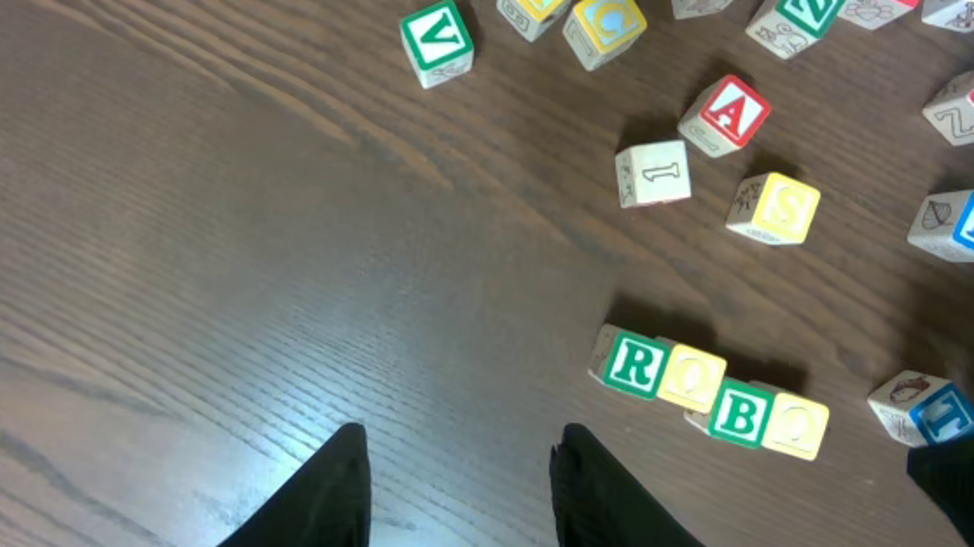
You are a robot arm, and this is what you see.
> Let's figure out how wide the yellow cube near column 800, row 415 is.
3.0 centimetres
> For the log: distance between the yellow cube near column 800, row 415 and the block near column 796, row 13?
21.1 centimetres
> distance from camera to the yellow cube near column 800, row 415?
29.5 centimetres
